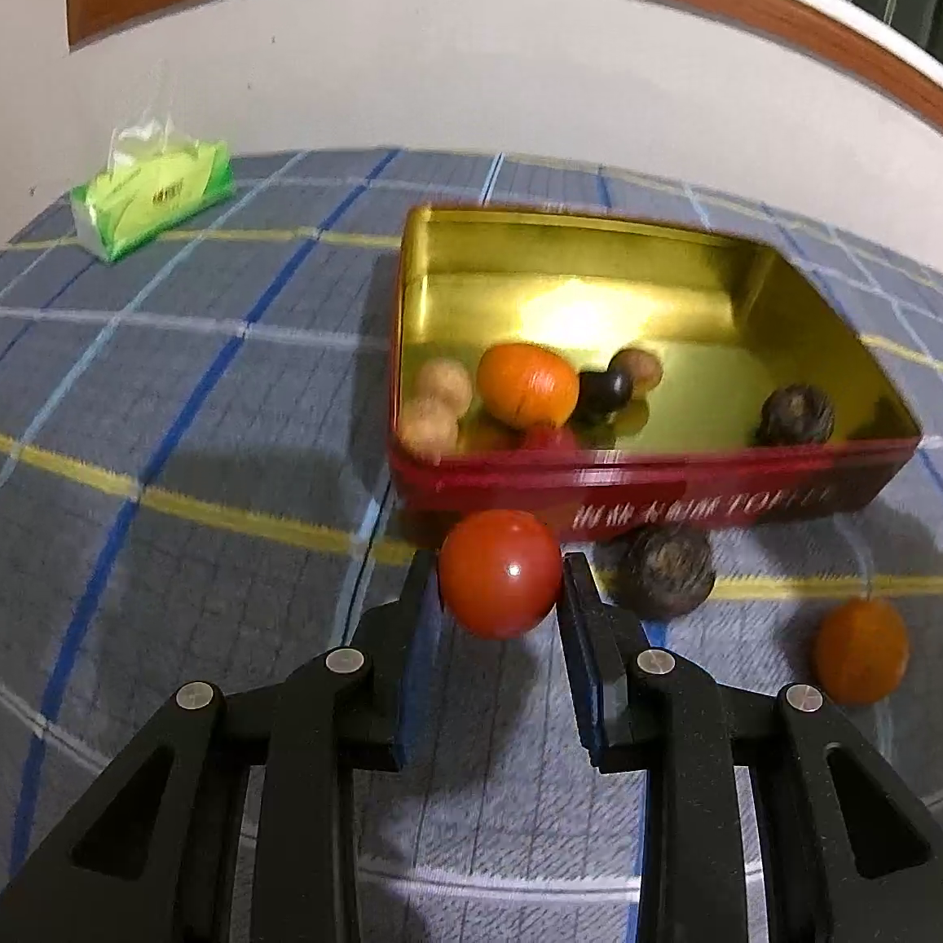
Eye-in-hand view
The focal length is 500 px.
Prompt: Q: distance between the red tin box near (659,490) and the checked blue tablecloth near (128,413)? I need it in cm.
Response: 24.0 cm

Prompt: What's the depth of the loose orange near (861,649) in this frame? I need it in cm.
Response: 12.8 cm

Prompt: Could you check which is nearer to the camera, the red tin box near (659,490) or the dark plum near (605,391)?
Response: The red tin box

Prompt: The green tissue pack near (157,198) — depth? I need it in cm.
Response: 29.6 cm

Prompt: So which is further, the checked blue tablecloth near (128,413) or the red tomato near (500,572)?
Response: The checked blue tablecloth

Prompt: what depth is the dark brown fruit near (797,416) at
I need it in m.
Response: 0.210 m

